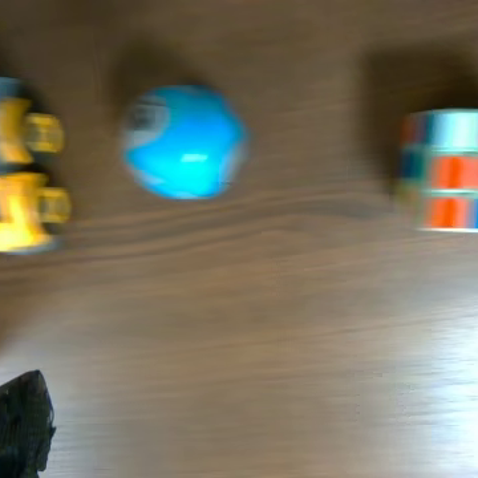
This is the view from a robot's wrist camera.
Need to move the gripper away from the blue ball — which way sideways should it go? right
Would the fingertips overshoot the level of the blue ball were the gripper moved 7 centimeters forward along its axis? nope
